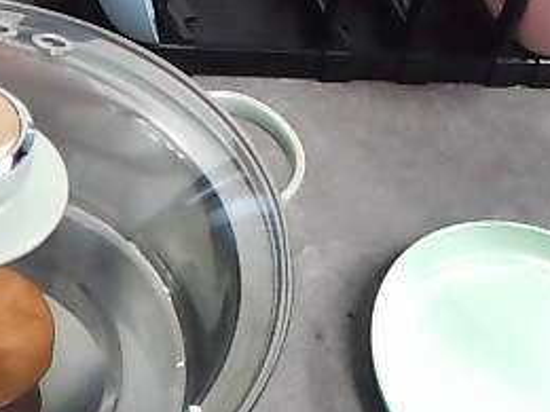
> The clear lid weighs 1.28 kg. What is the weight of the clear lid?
The clear lid weighs 1.28 kg.
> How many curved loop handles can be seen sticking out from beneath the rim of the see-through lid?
There is one loop handle visible.
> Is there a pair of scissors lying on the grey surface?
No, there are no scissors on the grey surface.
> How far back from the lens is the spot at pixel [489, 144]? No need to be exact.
0.66 metres.
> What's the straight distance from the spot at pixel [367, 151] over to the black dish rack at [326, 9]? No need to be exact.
0.10 metres.
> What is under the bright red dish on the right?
The dish is pale green, on a grey surface.
